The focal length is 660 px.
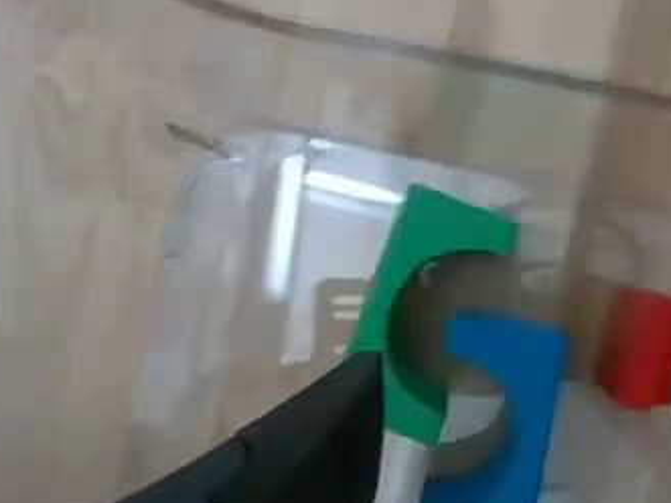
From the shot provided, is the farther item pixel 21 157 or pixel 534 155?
pixel 21 157

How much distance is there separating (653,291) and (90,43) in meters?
0.183

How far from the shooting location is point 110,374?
21.4 centimetres

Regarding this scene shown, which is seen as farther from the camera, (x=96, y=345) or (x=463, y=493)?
(x=96, y=345)

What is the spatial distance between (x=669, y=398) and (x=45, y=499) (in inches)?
7.41

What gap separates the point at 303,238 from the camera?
0.662 feet

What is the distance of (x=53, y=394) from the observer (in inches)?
8.55

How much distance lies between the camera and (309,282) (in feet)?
0.663

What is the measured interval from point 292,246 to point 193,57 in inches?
2.46

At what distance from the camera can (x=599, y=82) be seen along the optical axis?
0.185 meters

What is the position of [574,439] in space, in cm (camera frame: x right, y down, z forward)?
(7.3, 5.7, 18.9)

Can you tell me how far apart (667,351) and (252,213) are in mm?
124

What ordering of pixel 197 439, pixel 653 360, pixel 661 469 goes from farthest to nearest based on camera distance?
1. pixel 197 439
2. pixel 661 469
3. pixel 653 360

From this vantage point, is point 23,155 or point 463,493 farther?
point 23,155

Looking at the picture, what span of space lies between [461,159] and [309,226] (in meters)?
0.049

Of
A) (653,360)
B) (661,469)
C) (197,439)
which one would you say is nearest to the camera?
(653,360)

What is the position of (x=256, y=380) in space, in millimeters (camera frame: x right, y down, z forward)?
(-23, 39, 206)

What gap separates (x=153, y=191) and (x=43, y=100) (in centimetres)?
4.2

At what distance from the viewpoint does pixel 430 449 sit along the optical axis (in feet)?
0.649

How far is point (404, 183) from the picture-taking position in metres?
0.196

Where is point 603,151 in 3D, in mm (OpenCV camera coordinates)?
(79, -30, 186)

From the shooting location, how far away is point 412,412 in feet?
0.542

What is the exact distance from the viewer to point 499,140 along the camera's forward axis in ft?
0.627
